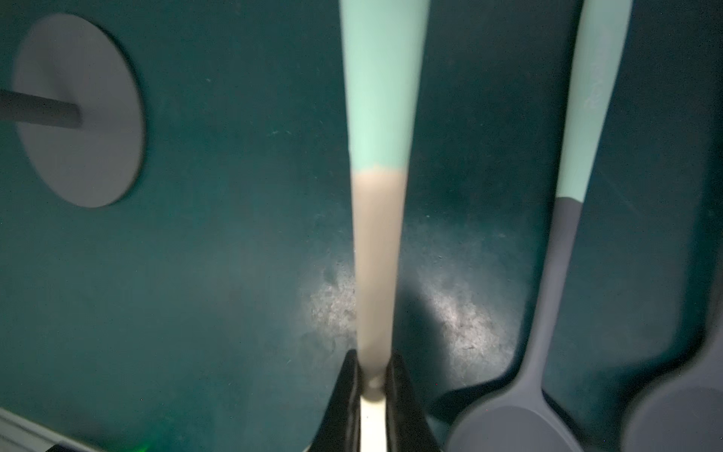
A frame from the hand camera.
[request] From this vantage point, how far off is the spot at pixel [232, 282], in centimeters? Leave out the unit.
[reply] 20
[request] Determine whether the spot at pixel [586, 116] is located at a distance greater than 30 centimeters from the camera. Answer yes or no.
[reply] no
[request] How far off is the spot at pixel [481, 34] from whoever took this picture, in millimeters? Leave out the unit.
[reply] 140
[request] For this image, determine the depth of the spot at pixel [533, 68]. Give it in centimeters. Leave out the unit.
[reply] 14
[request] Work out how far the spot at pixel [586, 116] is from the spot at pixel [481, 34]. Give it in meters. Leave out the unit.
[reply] 0.07
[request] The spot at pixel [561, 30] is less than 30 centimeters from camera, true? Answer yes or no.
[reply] yes
